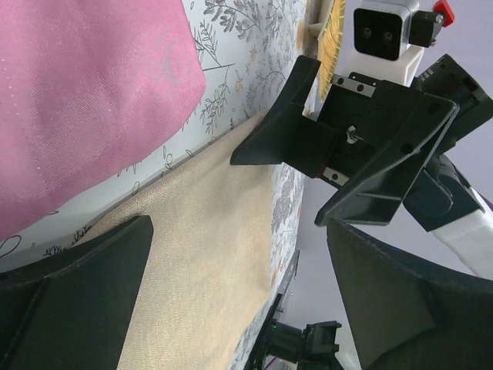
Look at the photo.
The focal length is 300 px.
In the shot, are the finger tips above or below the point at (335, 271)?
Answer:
above
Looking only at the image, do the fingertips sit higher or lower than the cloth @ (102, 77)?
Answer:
lower
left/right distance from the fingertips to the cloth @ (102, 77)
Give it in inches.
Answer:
1.5 in to the left
